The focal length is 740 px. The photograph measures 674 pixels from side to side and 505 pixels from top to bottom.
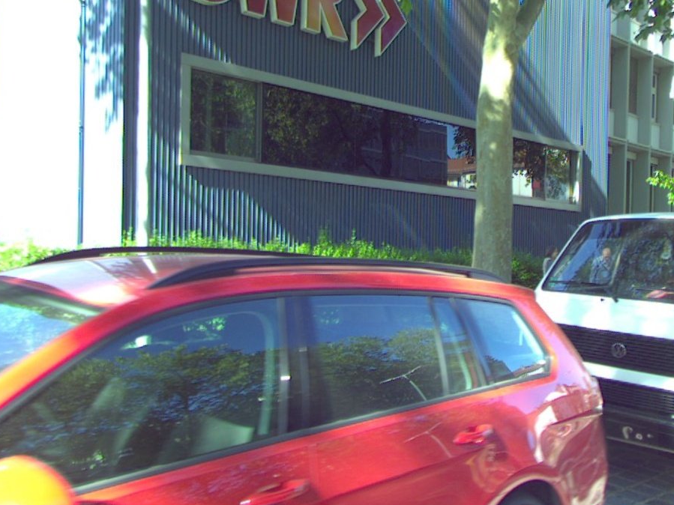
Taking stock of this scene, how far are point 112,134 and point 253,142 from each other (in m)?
3.08

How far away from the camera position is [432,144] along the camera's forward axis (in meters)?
17.7

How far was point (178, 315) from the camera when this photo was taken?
81.4 inches

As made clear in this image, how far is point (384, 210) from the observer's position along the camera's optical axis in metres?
16.7

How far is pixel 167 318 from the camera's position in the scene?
6.86 ft

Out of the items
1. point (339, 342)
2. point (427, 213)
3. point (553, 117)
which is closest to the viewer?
point (339, 342)

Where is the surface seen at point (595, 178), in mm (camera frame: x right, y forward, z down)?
(7791, 22936, -2134)

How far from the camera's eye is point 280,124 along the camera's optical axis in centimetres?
1471

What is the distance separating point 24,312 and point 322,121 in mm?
13642

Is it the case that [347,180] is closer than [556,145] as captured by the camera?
Yes

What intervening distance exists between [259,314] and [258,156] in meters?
12.5

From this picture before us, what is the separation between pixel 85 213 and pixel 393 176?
23.0ft

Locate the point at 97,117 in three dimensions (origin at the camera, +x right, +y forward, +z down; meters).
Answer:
(-4.21, 12.91, -2.28)

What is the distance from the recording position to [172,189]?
13.0m

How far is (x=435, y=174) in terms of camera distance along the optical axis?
17992mm

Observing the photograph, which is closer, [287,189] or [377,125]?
[287,189]

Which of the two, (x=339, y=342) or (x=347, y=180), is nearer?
(x=339, y=342)

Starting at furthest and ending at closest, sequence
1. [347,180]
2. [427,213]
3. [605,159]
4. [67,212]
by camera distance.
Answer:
[605,159] > [427,213] > [347,180] > [67,212]

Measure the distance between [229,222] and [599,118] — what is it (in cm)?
1413

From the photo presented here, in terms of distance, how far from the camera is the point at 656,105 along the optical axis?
2838 cm

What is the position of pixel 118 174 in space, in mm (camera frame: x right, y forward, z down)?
(-3677, 12384, -1258)

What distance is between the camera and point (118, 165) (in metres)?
12.4

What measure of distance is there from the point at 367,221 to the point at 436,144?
3042 millimetres
